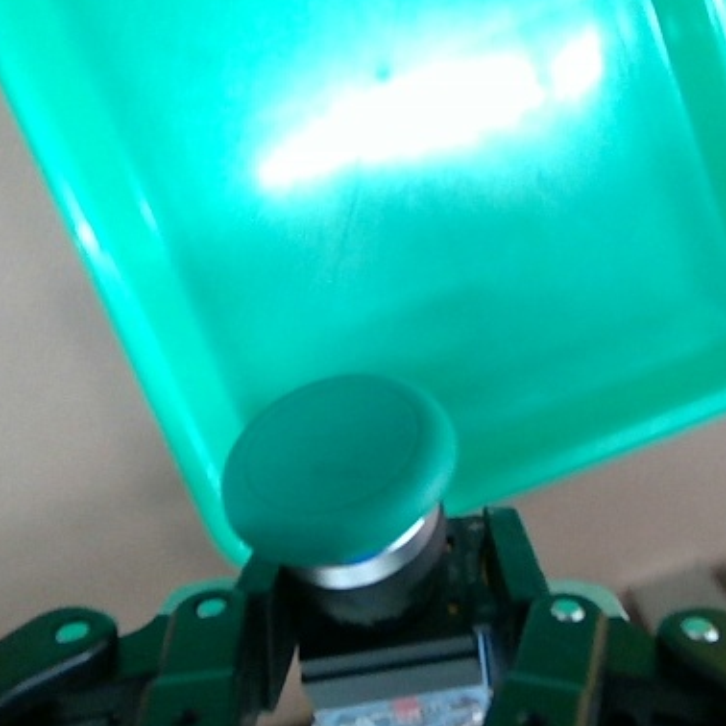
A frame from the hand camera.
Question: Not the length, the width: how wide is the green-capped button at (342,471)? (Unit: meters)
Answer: 0.039 meters

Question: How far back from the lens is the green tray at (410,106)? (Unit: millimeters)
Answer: 287 millimeters

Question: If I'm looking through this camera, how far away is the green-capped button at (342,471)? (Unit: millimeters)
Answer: 126 millimeters

